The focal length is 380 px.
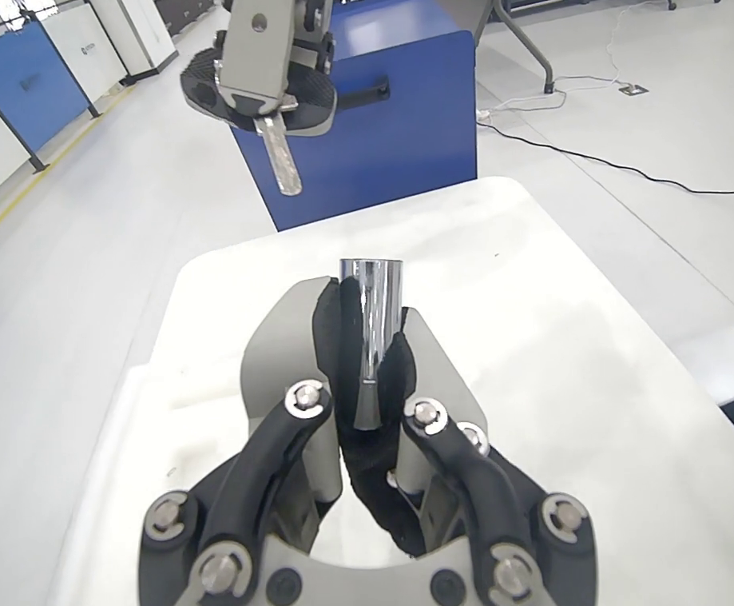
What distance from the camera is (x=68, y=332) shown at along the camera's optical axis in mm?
1630

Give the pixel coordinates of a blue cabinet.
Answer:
(394, 120)

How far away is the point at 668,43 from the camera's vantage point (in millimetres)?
2496

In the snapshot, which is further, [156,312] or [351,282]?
[156,312]

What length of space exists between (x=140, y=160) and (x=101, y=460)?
3249 millimetres

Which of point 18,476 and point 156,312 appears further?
point 156,312

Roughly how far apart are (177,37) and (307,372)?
8263mm

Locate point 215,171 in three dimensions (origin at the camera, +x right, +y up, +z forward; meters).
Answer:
(-0.982, 0.850, 2.495)

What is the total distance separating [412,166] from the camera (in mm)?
680

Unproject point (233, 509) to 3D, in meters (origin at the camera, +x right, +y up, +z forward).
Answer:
(-0.024, -0.037, 0.066)

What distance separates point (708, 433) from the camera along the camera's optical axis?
301mm

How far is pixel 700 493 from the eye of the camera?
272 mm

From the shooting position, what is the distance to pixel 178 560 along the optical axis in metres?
0.062

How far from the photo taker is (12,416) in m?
1.350

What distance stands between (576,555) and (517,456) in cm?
29.7

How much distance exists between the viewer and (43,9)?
4012 millimetres

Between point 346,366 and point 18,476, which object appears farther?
point 18,476

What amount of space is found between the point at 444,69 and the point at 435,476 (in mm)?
645
